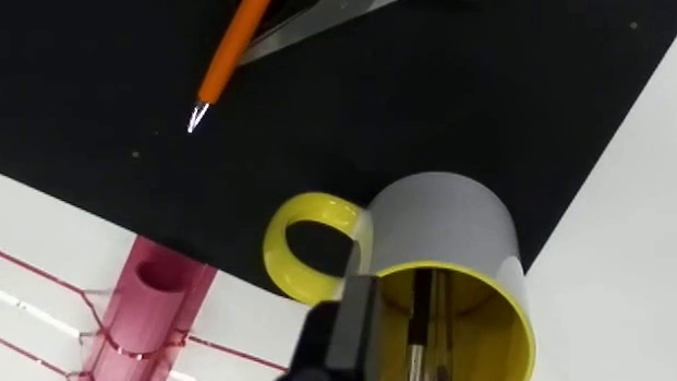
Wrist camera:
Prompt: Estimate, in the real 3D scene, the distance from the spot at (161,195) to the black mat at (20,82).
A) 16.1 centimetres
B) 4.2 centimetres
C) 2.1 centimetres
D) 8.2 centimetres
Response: D

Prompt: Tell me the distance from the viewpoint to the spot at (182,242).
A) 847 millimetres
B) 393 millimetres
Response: B

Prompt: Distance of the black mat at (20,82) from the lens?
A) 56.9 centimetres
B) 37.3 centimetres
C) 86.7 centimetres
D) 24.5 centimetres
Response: B

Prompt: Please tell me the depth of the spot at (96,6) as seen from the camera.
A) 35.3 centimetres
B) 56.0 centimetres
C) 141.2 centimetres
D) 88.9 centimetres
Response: A

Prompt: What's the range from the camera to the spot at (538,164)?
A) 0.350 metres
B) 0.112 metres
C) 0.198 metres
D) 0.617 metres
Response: A

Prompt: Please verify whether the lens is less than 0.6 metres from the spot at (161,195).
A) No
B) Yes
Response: B

